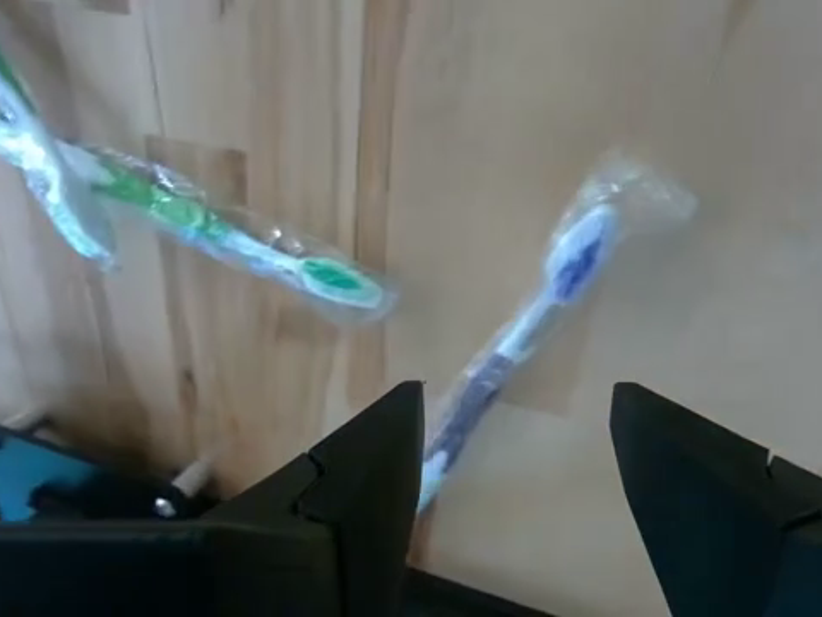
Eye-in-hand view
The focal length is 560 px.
If this photo were printed and then turned round through a full circle, which side would the wrapped blue-headed brush located at <538, 317> be on, right or left?

right

After turning the image a quarter turn clockwise, would the wrapped blue-headed brush located at <538, 317> sit above or below the green brush located at <206, 223>?

below

